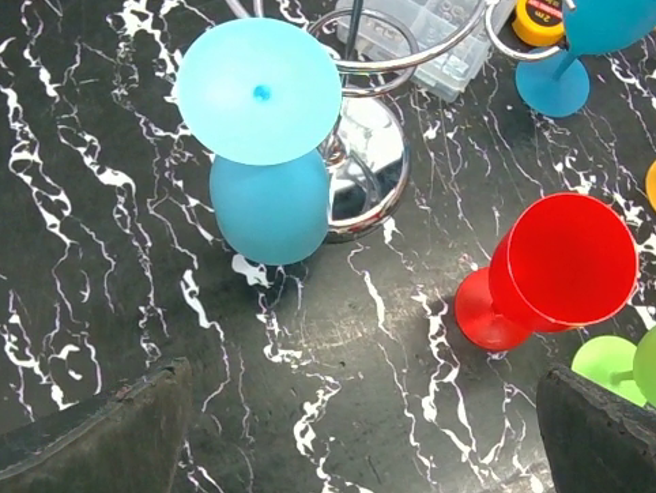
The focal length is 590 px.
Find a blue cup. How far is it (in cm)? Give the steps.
Position in the image: (271, 198)
Opposite edges: (215, 213), (328, 205)
Apparent size = sqrt((328 - 215)^2 + (213 - 205)^2) = 113 px
Physical size: about 7.1 cm
Distance = focal length * physical size / apparent size = 590 * 7.1 / 113 = 37.1 cm
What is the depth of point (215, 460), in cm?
46.9
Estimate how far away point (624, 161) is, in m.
0.56
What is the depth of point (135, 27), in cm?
53.2
